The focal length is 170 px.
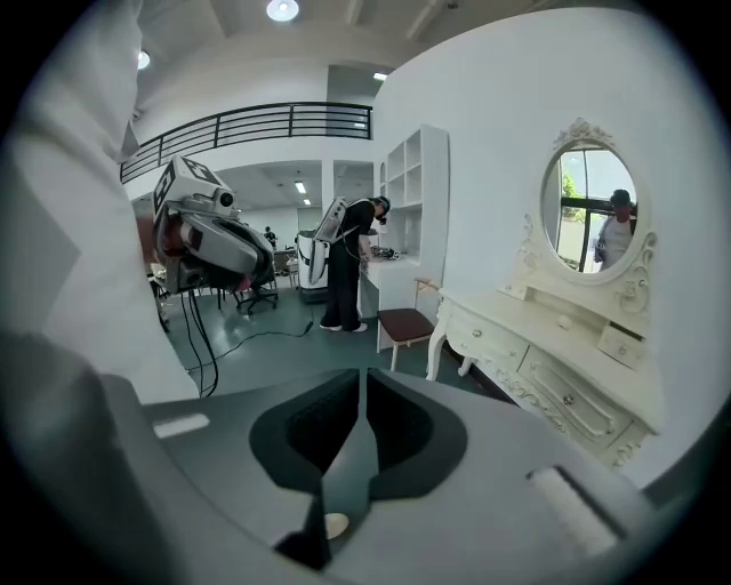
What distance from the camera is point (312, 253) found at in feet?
4.381

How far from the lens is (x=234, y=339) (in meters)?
1.583

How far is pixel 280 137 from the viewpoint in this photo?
7.233 feet

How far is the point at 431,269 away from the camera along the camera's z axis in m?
1.402

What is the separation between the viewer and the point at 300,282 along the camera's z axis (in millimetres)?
2434

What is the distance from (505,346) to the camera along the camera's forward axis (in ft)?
1.677

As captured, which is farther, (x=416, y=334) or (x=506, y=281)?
(x=416, y=334)

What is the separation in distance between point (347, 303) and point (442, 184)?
1281 millimetres

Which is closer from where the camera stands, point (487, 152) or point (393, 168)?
point (487, 152)

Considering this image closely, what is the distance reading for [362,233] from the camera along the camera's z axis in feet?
4.601

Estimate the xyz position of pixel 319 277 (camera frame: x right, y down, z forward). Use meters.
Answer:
(-0.382, -0.101, 1.396)

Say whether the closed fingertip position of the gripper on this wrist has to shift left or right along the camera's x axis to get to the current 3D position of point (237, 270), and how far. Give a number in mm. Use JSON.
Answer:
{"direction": "left", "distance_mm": 109}

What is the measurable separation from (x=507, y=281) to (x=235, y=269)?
102.3 centimetres

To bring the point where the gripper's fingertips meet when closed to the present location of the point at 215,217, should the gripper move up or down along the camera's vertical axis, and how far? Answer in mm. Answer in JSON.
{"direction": "up", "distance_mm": 134}

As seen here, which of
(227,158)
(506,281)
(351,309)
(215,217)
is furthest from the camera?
(227,158)

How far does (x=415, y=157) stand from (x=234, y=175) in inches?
133.49

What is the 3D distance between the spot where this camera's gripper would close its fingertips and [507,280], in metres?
0.957

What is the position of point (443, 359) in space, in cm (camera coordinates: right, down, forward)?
(68.4, 61.3, 137.3)

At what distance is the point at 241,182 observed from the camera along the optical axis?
2981 mm

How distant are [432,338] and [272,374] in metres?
1.248

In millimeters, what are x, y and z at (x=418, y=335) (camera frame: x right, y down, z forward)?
(344, 298, 1070)

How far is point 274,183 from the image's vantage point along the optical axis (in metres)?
3.523

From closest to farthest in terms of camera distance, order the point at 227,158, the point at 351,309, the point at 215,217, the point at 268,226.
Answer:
the point at 215,217 → the point at 351,309 → the point at 227,158 → the point at 268,226

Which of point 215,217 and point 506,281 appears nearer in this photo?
point 215,217

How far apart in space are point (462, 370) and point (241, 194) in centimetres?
549.0

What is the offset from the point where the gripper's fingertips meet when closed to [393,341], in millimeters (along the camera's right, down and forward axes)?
(182, 271, 939)

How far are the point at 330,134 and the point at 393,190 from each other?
2.055m
